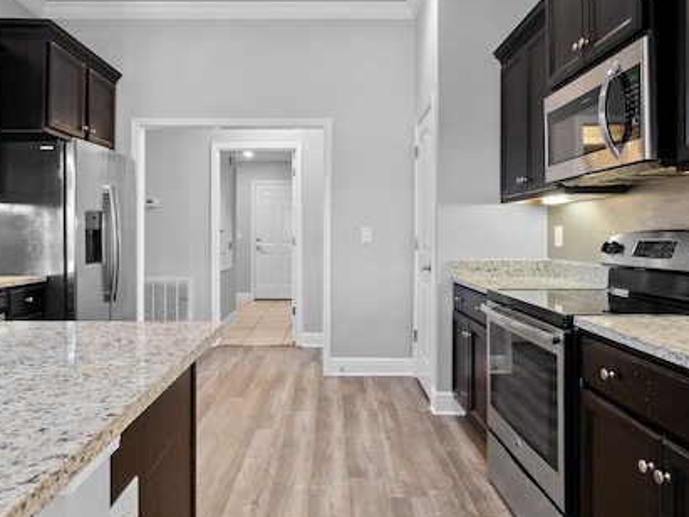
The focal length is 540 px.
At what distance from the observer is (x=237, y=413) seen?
3.38 meters

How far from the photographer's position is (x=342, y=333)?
4239mm

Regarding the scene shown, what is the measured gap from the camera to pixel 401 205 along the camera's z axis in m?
4.19

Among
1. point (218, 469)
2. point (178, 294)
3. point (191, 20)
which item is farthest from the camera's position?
point (178, 294)

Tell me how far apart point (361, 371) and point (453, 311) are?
46.8 inches

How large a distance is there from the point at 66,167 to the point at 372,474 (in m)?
2.41

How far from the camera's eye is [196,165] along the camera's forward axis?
5369mm

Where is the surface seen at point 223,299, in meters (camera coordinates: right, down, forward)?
(-1.41, 0.47, 6.37)

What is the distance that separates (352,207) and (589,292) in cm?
211

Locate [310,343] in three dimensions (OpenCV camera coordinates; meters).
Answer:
(-0.33, 0.82, 5.37)

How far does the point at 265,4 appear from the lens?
4036mm

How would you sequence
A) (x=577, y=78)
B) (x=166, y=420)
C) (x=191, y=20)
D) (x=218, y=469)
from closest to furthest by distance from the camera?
(x=166, y=420), (x=577, y=78), (x=218, y=469), (x=191, y=20)

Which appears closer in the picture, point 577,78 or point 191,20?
point 577,78

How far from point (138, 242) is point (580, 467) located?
3.49m

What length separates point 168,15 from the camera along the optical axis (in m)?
4.07

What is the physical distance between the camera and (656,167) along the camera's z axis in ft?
5.56

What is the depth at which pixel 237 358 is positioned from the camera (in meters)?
4.83

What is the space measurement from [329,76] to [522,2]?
4.86ft

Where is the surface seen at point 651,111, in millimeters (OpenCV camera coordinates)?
(914, -440, 1613)

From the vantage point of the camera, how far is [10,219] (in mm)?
3166

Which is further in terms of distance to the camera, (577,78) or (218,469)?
(218,469)

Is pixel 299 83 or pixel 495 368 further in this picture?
pixel 299 83

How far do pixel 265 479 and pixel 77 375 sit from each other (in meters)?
1.82
